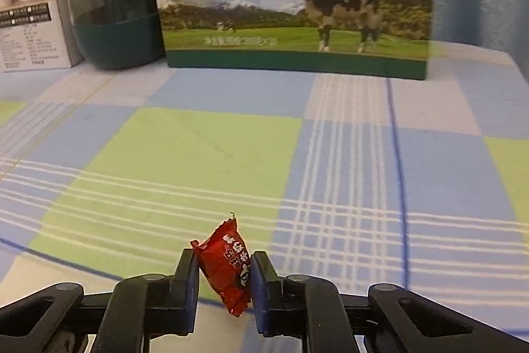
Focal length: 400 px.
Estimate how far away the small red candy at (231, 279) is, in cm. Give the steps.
Actual size ≈ 3.1 cm
Opposite edges: (213, 232), (244, 309)
Apparent size = √((244 − 213)² + (309 − 232)²) = 83 px
Distance from the camera = focal length × actual size ÷ apparent size = 400 × 3.1 ÷ 83 = 14.9 cm
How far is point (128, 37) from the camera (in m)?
0.413
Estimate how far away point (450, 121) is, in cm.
28.7
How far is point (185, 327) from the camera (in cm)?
9.1
